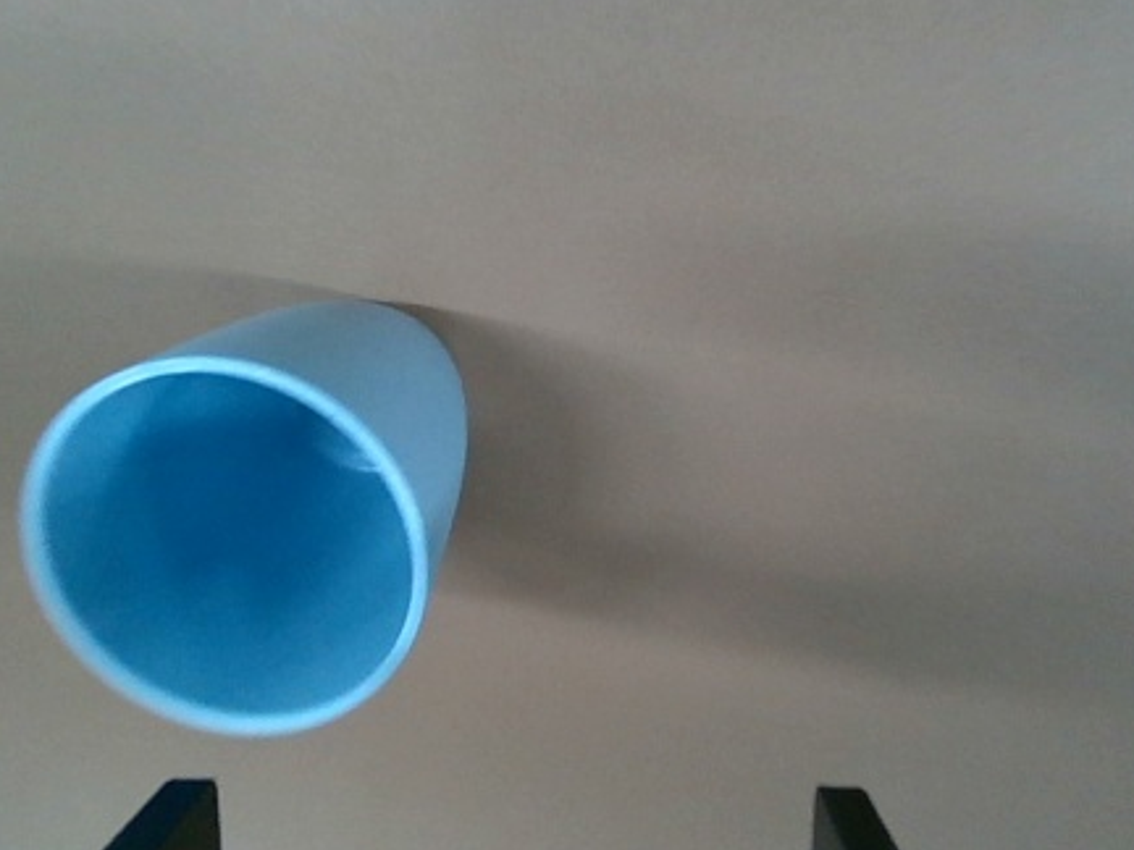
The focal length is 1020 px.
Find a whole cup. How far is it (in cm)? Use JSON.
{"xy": [237, 502], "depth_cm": 25.7}
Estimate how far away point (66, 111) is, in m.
0.272
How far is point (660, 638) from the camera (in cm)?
31.7
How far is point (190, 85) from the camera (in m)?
0.268
